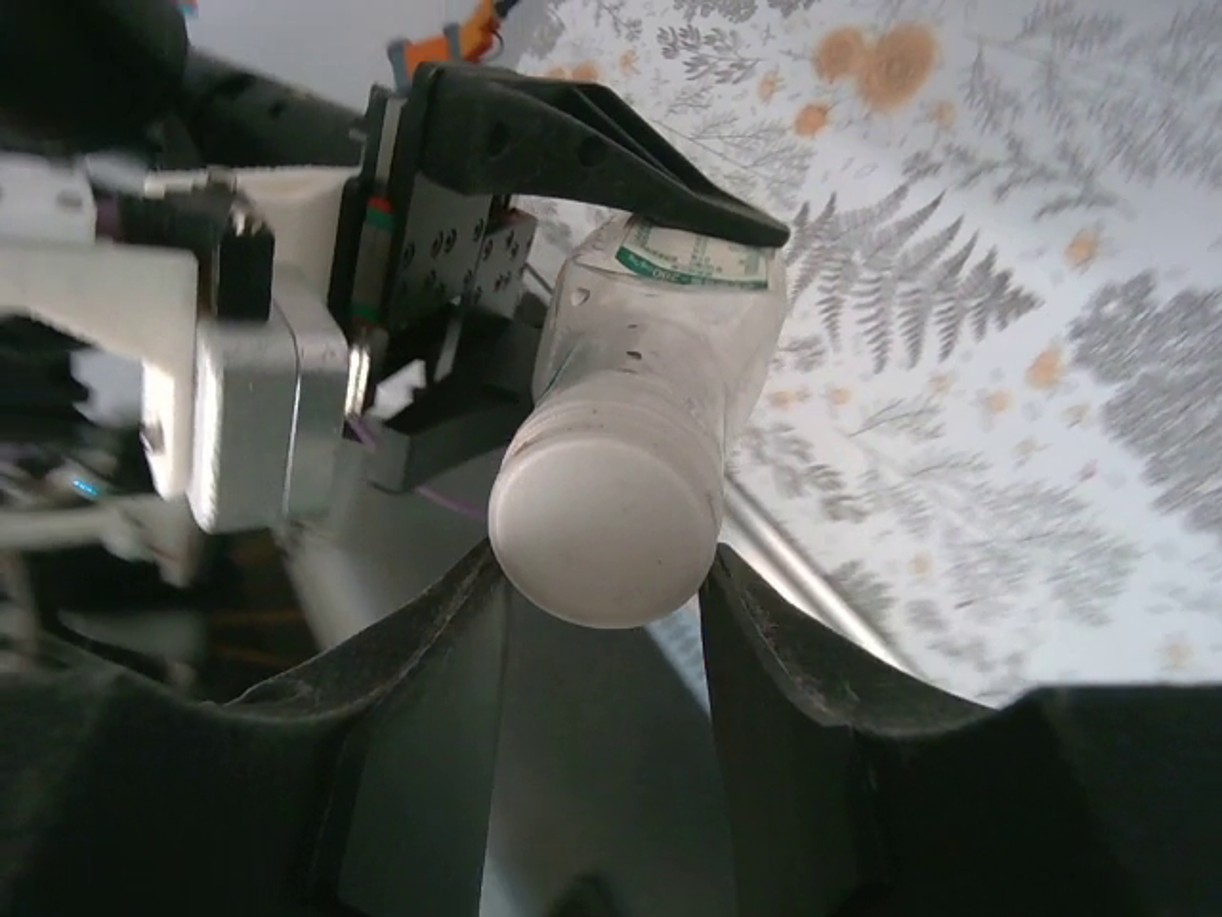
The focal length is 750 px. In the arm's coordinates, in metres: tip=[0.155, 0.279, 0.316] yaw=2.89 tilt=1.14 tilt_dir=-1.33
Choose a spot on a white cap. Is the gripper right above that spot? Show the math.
White cap: pixel (604, 514)
Where the gripper would land: (1069, 522)
Error right in the picture: about 0.024 m (measured in the arm's xy plane; from this camera angle, the point appears left of the landing spot)
Error up in the picture: about 0.008 m
Picture right, in the arm's axes = (cos(yaw), sin(yaw)) = (cos(2.89), sin(2.89)) = (-0.969, 0.249)
Picture up, in the arm's axes = (-sin(yaw), cos(yaw)) = (-0.249, -0.969)
Move = error right * picture right + error up * picture up = 0.024 * (-0.969, 0.249) + 0.008 * (-0.249, -0.969) = (-0.025, -0.002) m
Goal = tip + move = (0.155, 0.279) + (-0.025, -0.002) = (0.130, 0.277) m
Length of the move = sqrt((-0.025)^2 + (-0.002)^2) = 0.025 m
Lined up (within 0.02 m)? 0.025 >= 0.02, so no
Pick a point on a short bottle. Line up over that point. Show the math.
Short bottle: pixel (669, 316)
Where the gripper would land: (1069, 522)
Error right in the picture: about -0.012 m
Error up in the picture: about 0.056 m
Picture right, in the arm's axes = (cos(yaw), sin(yaw)) = (cos(2.89), sin(2.89)) = (-0.969, 0.249)
Picture up, in the arm's axes = (-sin(yaw), cos(yaw)) = (-0.249, -0.969)
Move = error right * picture right + error up * picture up = -0.012 * (-0.969, 0.249) + 0.056 * (-0.249, -0.969) = (-0.002, -0.057) m
Goal = tip + move = (0.155, 0.279) + (-0.002, -0.057) = (0.153, 0.222) m
Length of the move = sqrt((-0.002)^2 + (-0.057)^2) = 0.057 m
Lined up before moving (within 0.02 m)? 0.057 >= 0.02, so no
